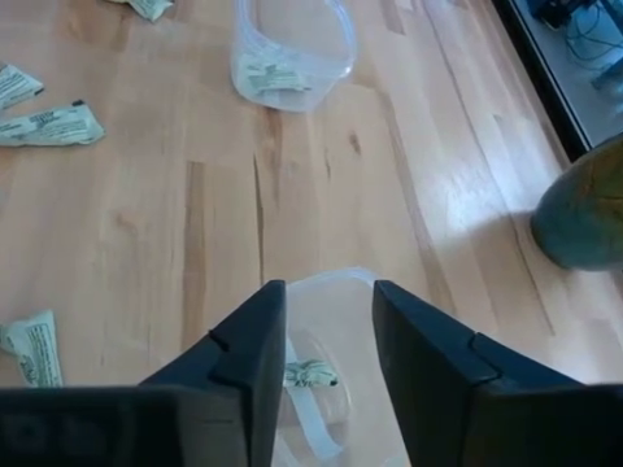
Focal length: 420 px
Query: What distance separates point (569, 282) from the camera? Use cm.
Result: Roughly 35.5 cm
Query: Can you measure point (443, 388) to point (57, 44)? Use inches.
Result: Roughly 11.6 in
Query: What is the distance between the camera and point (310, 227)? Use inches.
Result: Roughly 10.7 in
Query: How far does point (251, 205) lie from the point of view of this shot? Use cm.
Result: Roughly 26.0 cm
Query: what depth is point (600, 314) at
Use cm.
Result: Roughly 35.1 cm
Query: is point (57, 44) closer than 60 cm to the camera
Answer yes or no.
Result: Yes
